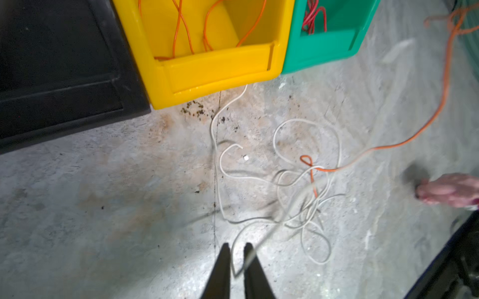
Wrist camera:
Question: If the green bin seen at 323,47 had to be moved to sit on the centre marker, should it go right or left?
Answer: left

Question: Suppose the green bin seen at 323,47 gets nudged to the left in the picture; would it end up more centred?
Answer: yes

